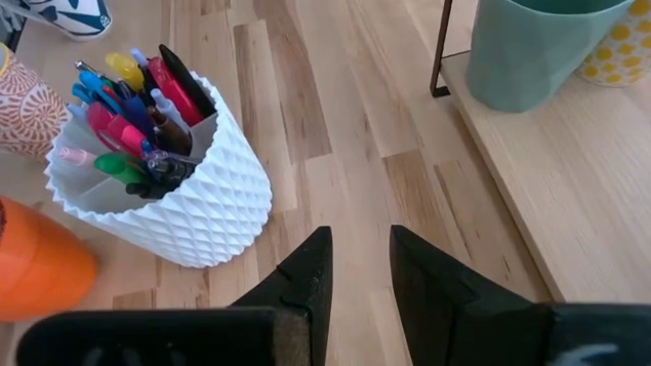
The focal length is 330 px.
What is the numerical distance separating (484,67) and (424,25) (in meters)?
0.176

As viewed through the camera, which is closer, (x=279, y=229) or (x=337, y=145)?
(x=279, y=229)

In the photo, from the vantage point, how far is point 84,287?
293 millimetres

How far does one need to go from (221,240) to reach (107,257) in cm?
14.1

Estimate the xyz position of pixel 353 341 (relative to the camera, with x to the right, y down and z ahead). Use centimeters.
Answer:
(2.1, 12.2, 25.5)

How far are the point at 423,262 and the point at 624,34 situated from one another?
0.894ft

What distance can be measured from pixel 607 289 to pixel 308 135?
27.0cm

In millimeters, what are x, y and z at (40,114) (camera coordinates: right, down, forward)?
(-281, -68, 331)

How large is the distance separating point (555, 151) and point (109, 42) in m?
0.547

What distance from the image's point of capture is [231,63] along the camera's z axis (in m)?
0.411

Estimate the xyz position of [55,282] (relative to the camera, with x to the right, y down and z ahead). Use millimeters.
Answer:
(-209, 77, 259)

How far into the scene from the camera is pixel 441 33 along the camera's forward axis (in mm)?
284

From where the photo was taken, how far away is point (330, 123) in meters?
0.351

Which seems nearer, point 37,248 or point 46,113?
point 37,248

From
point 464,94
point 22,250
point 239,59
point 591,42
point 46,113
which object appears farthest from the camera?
point 239,59

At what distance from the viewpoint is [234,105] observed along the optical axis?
0.379 m

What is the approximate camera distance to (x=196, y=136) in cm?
23.7

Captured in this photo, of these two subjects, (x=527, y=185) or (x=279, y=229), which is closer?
(x=527, y=185)

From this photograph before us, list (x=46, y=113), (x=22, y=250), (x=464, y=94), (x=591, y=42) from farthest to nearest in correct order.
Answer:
(x=46, y=113), (x=464, y=94), (x=22, y=250), (x=591, y=42)

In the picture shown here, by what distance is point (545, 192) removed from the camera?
24.2cm

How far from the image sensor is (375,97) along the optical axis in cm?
35.7

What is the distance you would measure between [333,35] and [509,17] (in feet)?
0.800

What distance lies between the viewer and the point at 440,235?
28.3 centimetres
